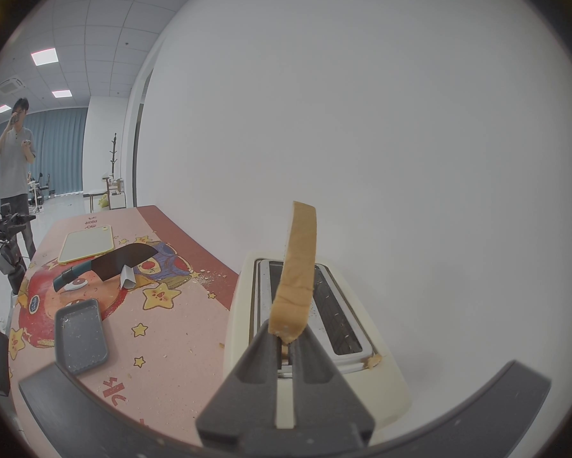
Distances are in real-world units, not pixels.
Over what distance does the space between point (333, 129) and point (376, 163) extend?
0.280ft

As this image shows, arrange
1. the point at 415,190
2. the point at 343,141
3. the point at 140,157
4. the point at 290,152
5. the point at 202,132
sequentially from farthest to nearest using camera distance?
the point at 140,157 > the point at 202,132 > the point at 290,152 > the point at 343,141 > the point at 415,190

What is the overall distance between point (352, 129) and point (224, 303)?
39.4 centimetres

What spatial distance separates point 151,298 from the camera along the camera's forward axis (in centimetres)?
27.2

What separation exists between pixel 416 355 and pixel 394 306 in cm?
11.5

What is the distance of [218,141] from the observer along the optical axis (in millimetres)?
396

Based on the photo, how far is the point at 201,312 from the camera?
0.283m

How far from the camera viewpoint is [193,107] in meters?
0.450

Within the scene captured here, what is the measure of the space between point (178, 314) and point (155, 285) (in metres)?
0.111

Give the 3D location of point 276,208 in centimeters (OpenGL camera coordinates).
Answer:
(-1.9, 4.0, -31.4)

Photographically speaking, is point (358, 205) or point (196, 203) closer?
point (358, 205)

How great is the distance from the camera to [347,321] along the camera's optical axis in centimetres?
13.6

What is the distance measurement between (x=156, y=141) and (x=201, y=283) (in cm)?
85.7

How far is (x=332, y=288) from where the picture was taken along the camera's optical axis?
0.185 meters

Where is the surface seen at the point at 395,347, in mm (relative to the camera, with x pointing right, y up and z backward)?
(189, -203, -215)

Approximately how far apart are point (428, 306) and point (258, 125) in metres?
0.441

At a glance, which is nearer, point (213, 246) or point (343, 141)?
point (343, 141)

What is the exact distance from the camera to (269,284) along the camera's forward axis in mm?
173

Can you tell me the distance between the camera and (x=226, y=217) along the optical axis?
1.347 feet

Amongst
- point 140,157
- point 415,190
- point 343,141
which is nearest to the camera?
point 415,190

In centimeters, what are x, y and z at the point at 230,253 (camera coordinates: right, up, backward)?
(-14.7, -6.4, -42.5)

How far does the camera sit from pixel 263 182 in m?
0.324

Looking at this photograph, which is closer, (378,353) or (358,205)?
(378,353)
